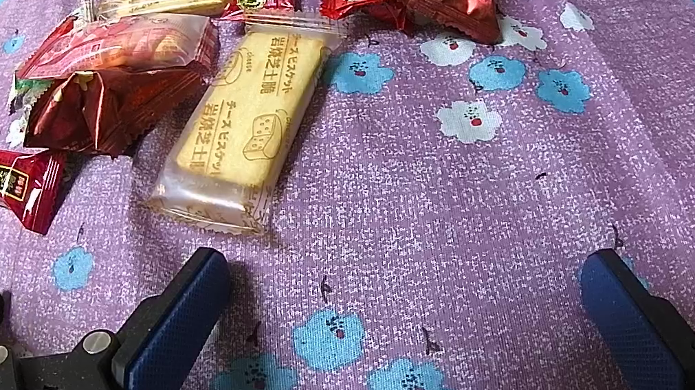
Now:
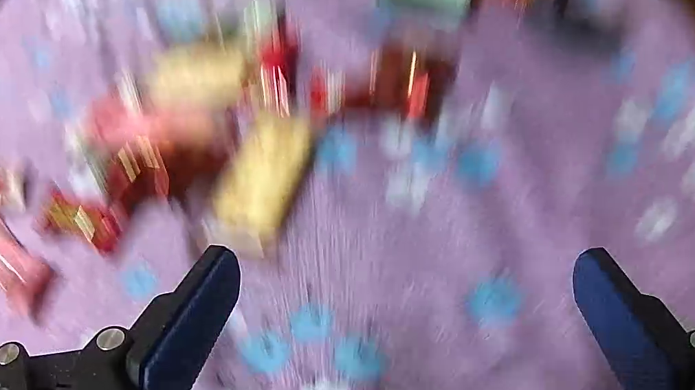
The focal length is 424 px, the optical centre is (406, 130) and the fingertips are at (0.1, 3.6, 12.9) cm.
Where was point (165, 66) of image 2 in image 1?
out of view
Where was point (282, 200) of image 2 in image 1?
[278, 149]
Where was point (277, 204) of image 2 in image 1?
[270, 154]
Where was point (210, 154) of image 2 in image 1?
[178, 90]
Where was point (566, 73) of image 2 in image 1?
[640, 0]
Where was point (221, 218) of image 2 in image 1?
[188, 175]
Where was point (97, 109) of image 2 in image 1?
[46, 45]
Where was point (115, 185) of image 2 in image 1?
[50, 132]
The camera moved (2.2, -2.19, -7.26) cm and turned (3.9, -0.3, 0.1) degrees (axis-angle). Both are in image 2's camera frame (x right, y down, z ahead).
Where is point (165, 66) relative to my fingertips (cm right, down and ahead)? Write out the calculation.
In image 1: out of view, so can't triangulate
Depth by eye ≈ 27.1 cm
Right of the camera ≈ -17.6 cm
Down from the camera ≈ -4.7 cm
From the fingertips = (right, down, depth) - fingertips = (-17.6, -4.7, 27.1) - (0.1, 3.6, 12.9) = (-17.7, -8.3, 14.2) cm
If I closed now, would that point be between the fingertips? no
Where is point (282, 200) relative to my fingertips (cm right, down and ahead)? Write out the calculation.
In image 1: (278, 149)
Lens distortion: too large to triangulate
Depth by eye ≈ 20.6 cm
Right of the camera ≈ -6.3 cm
Down from the camera ≈ 3.6 cm
From the fingertips = (right, down, depth) - fingertips = (-6.3, 3.6, 20.6) - (0.1, 3.6, 12.9) = (-6.4, 0.0, 7.7) cm
If I closed now, would that point be between the fingertips? no
